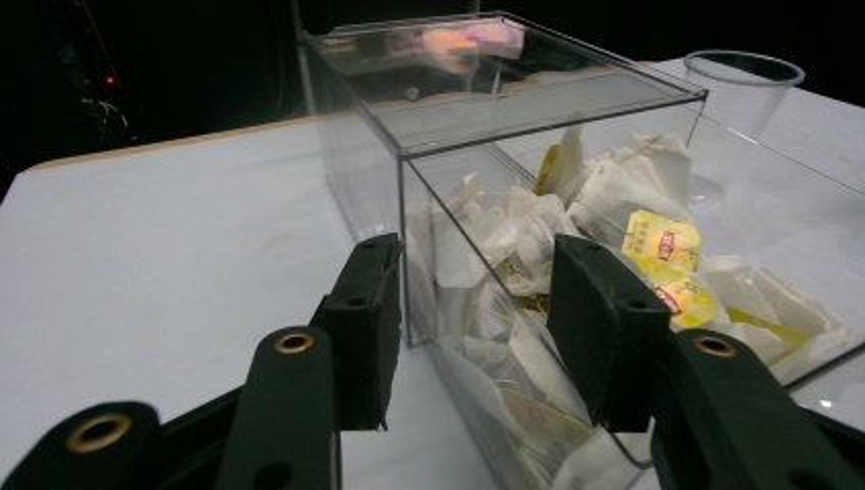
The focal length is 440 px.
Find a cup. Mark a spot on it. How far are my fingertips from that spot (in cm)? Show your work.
Where the fingertips would meet: pixel (470, 274), depth ~ 11.4 cm
Cup: pixel (749, 80), depth ~ 30.1 cm
Ahead = object depth - fingertip depth = 30.1 - 11.4 = 18.7 cm
Right of the fingertips ~ 20.8 cm
Down from the fingertips ~ -12.0 cm
Total distance = sqrt(ahead**2 + right**2 + down**2) = sqrt(18.7**2 + 20.8**2 + (-12.0)**2) = 30.4 cm
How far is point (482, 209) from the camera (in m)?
0.213
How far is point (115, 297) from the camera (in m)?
0.259
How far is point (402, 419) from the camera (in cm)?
20.0
